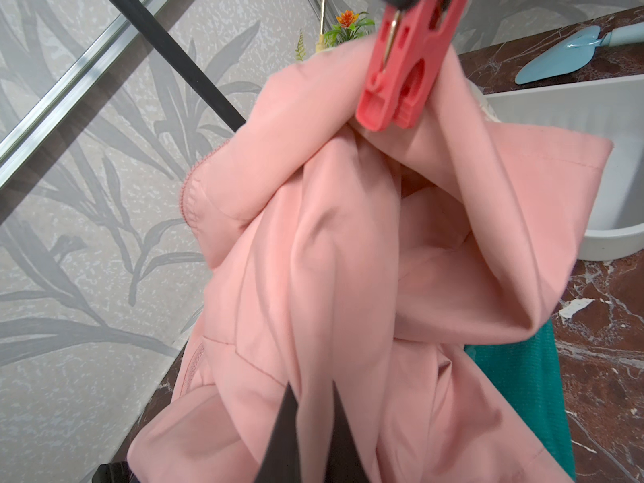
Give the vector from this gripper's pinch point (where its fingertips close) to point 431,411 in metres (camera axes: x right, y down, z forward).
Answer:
(0.061, 0.037, 0.055)

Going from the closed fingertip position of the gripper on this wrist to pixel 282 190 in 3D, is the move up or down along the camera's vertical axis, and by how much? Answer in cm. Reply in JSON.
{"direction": "up", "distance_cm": 7.0}

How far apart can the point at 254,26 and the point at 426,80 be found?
65.9cm

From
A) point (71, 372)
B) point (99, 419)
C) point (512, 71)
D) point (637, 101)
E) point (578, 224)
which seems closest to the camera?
point (578, 224)

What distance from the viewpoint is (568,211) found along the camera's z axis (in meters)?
0.111

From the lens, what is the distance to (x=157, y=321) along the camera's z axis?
1.895 feet

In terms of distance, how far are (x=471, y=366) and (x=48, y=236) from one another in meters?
0.615

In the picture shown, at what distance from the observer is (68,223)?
45.6 cm

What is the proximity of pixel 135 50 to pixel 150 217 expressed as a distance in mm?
275

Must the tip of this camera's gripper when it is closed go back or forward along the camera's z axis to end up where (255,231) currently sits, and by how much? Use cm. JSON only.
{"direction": "forward", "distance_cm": 2.5}

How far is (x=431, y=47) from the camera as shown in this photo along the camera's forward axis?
7.6cm

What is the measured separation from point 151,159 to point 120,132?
61mm

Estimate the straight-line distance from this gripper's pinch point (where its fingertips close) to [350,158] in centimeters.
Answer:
8.3

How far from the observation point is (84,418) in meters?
0.527

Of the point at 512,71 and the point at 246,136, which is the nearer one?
the point at 246,136

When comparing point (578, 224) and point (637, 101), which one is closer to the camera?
point (578, 224)

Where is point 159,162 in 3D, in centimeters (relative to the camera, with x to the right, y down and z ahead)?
(-31.7, -14.5, 52.2)

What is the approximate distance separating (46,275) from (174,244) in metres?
0.199

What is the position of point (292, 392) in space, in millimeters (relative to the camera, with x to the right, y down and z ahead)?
(-9, 42, 80)

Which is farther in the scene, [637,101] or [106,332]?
[106,332]

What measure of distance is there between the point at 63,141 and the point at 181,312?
1.186 feet

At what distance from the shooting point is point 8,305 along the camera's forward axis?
429 millimetres

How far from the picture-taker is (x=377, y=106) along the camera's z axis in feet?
0.283

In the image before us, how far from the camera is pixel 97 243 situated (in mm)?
486

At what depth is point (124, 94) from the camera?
1.534 feet

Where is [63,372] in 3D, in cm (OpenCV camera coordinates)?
(-47.4, 22.5, 49.1)

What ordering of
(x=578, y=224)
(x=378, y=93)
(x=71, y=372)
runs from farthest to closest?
(x=71, y=372) > (x=578, y=224) > (x=378, y=93)
